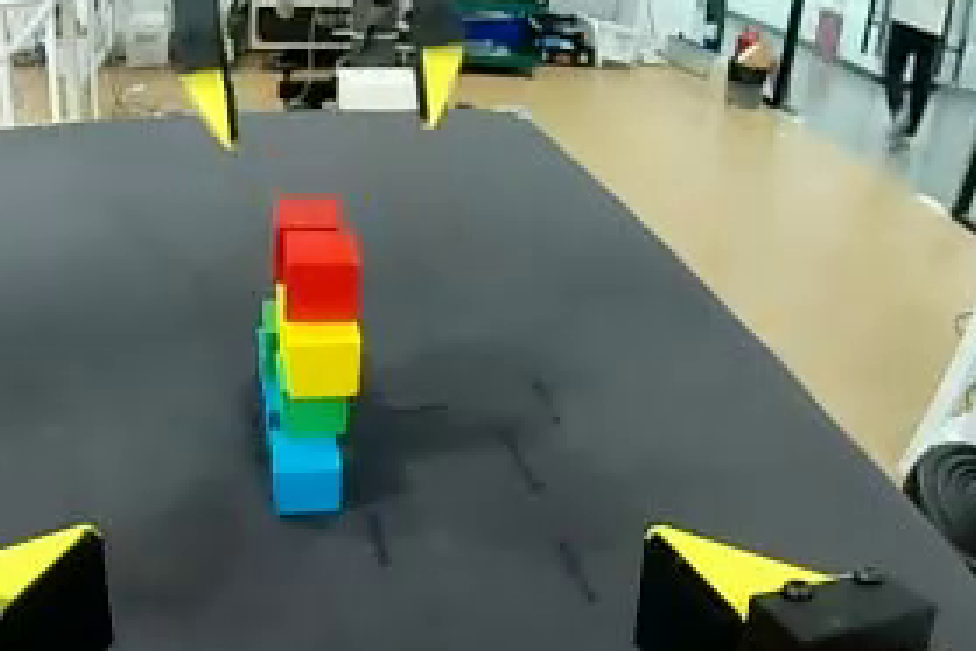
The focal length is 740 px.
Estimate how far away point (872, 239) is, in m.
2.487
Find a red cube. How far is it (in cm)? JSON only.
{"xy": [320, 253], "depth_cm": 30.7}
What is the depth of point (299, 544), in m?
0.317
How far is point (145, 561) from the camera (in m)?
0.299
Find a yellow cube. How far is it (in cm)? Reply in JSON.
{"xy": [320, 355], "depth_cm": 30.8}
